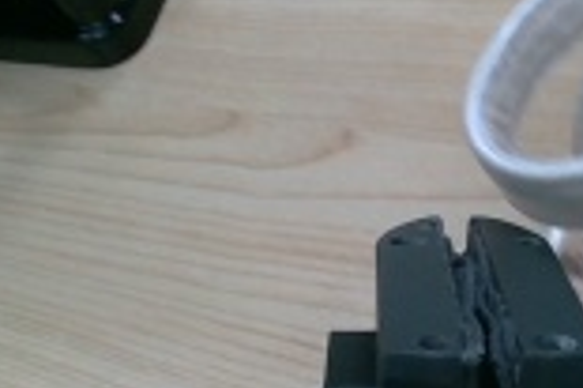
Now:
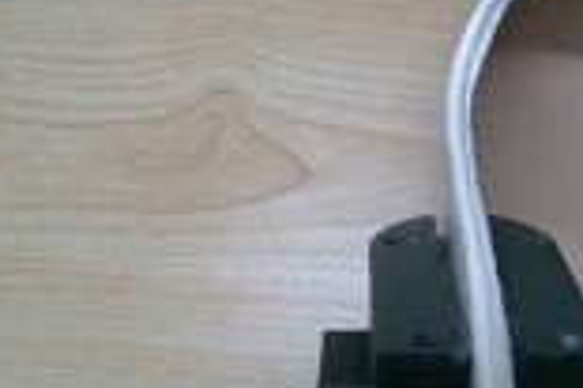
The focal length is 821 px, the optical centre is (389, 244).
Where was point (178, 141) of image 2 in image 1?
out of view
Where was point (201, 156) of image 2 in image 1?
out of view
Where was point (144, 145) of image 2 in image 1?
out of view
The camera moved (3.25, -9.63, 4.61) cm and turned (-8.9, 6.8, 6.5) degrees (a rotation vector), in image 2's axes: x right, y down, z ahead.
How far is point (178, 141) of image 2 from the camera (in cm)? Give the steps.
Match in image 1: out of view, so can't triangulate
Estimated depth ≈ 16.5 cm
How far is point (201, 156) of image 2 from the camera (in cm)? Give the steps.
Match in image 1: out of view, so can't triangulate
Estimated depth ≈ 16.4 cm
